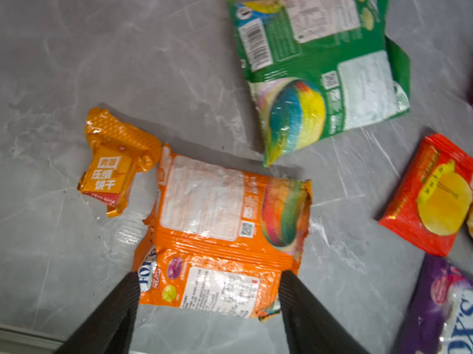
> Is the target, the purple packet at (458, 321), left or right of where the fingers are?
Right
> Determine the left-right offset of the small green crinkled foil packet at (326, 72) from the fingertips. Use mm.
Right 100 mm
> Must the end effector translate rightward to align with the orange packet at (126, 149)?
No
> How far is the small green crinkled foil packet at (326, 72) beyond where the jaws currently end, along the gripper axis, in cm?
Approx. 12.6 cm
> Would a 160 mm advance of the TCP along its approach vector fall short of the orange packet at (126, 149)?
No
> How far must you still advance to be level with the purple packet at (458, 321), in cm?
Approx. 5.4 cm
